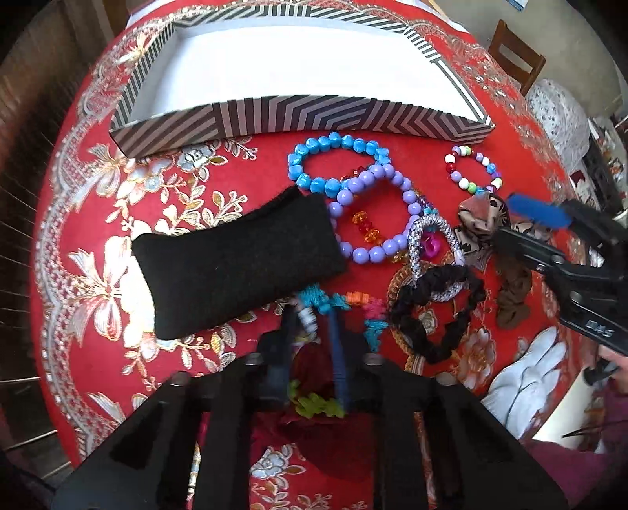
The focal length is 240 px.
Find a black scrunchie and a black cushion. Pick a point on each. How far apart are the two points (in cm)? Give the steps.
Black scrunchie: at (431, 337), depth ≈ 13.7 cm
Black cushion: at (235, 258), depth ≈ 10.5 cm
Difference across the image ≈ 12.4 cm
Depth difference = 13.7 − 10.5 = 3.2 cm
Distance = √(difference across the image² + depth difference²) = √(12.4² + 3.2²) = 12.8 cm
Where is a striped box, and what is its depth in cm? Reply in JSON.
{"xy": [298, 114], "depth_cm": 13.9}
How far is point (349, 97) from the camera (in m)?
0.130
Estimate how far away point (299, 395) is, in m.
0.100
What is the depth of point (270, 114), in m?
0.135
